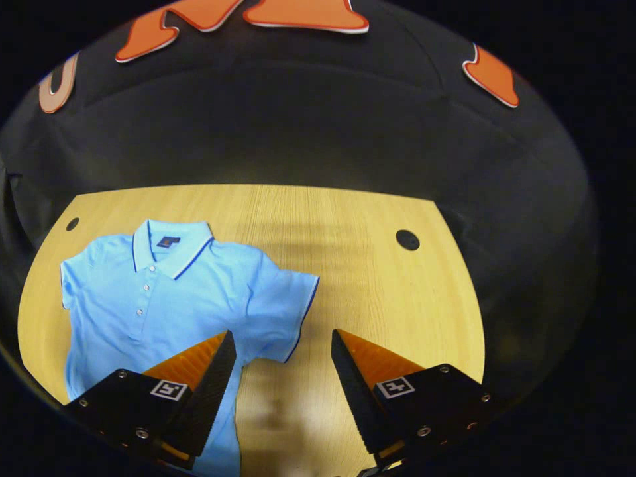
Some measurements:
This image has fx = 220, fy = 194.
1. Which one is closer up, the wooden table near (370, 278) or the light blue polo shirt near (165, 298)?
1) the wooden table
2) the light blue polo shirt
2)
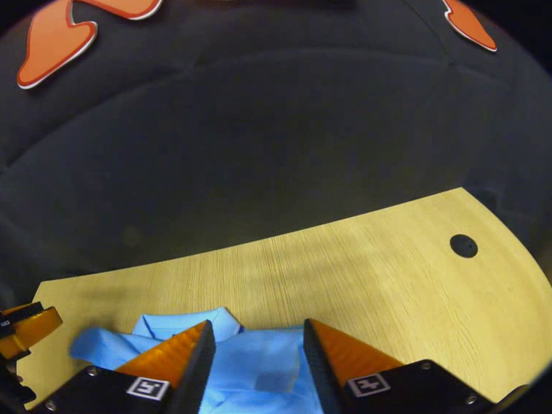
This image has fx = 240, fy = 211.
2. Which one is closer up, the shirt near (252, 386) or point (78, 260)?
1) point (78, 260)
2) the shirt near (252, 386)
2)
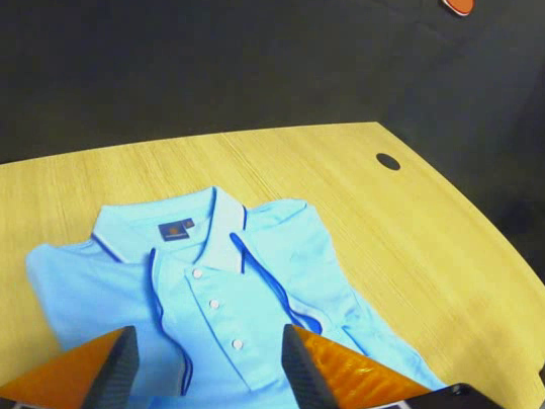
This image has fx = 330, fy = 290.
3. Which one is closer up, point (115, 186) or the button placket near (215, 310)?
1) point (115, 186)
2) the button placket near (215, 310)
2)
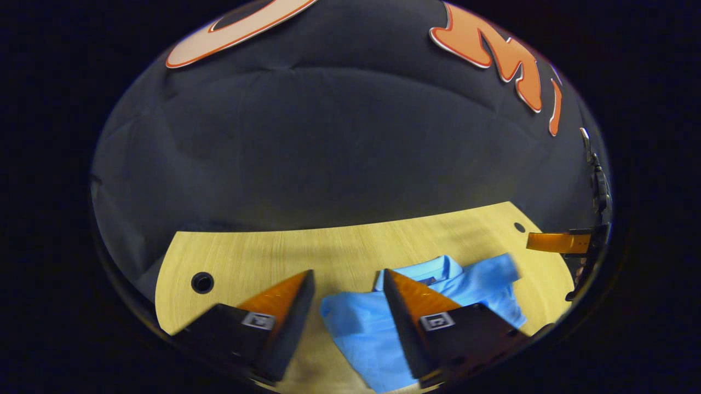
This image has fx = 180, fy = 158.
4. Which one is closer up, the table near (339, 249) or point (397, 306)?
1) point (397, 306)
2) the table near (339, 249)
1)
